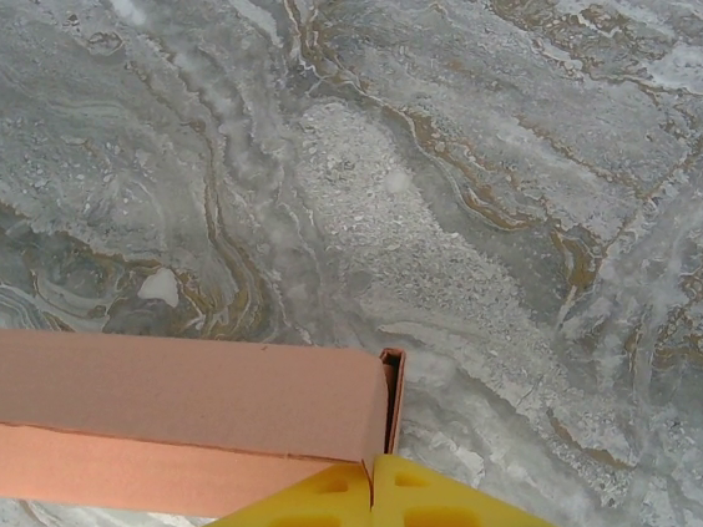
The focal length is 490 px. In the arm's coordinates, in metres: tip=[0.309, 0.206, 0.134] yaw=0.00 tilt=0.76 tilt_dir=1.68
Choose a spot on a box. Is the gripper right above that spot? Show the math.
Box: at (180, 426)
Where the gripper would land: (398, 469)
Error right in the picture ≈ -0.036 m
Error up in the picture ≈ 0.011 m
Picture right, in the arm's axes = (cos(yaw), sin(yaw)) = (cos(0.00), sin(0.00)) = (1.000, 0.000)
Picture up, in the arm's axes = (-sin(yaw), cos(yaw)) = (0.000, 1.000)
Move = error right × picture right + error up × picture up = -0.036 × (1.000, 0.000) + 0.011 × (0.000, 1.000) = (-0.036, 0.011) m
New position = tip + move = (0.309, 0.206) + (-0.036, 0.011) = (0.273, 0.217) m
Length of the move = √((-0.036)² + 0.011²) = 0.038 m
Lined up (within 0.02 m)? 0.038 ≥ 0.02, so no
